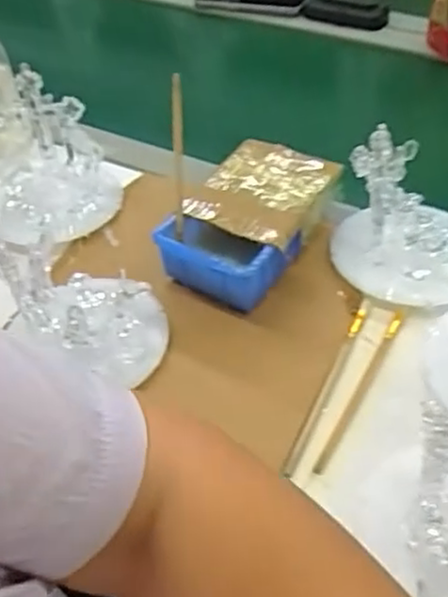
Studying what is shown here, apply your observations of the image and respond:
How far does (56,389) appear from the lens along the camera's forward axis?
10.46 inches

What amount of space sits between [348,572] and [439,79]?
2.329ft

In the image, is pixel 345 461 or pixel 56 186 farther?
pixel 56 186

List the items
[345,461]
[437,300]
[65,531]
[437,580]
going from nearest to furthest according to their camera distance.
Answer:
[65,531] < [437,580] < [345,461] < [437,300]

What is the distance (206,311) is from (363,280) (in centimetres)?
13.4

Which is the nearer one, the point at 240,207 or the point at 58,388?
the point at 58,388

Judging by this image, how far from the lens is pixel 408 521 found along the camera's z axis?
44.6 cm

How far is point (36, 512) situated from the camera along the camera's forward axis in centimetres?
25.5

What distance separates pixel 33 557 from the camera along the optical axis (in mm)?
268

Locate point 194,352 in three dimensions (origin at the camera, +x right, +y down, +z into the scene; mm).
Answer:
(-23, 42, 562)

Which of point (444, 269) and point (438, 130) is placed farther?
point (438, 130)

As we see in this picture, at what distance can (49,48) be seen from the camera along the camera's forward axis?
1.15 meters

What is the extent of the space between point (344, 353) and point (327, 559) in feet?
0.92

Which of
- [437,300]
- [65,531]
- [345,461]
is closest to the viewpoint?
[65,531]

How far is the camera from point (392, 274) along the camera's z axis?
0.58 metres

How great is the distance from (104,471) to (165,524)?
0.03m

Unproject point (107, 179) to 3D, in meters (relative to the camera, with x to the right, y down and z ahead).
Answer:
(-0.117, -0.121, 0.710)

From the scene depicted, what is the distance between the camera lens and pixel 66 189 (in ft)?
2.27

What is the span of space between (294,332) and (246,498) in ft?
0.94

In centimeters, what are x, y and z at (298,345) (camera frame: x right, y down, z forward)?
(5.8, 3.6, 54.6)

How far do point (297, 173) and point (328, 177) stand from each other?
1.03 inches

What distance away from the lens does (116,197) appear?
2.260ft

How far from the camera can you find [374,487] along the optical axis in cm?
46.3
